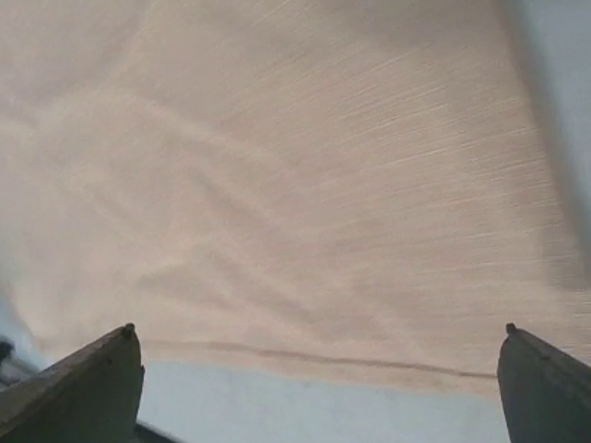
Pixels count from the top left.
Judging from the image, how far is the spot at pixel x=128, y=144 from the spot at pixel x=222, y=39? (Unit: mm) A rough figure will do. 88 mm.
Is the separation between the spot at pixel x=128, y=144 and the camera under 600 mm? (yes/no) Yes.
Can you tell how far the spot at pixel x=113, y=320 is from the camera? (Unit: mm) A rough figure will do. 384 mm.
